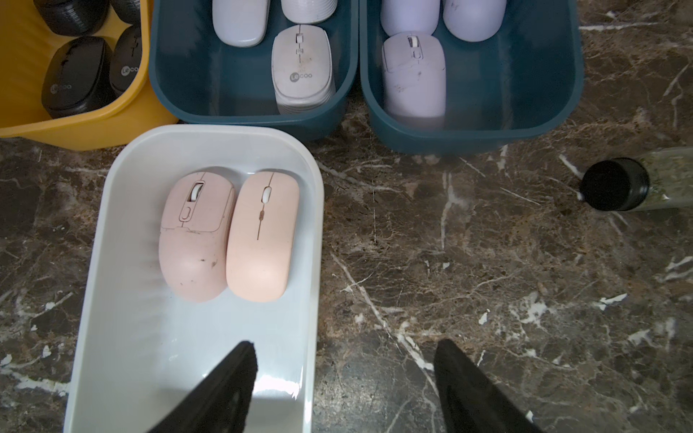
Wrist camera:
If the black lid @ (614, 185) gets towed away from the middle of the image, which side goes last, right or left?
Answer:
left
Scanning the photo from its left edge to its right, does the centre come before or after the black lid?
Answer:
before
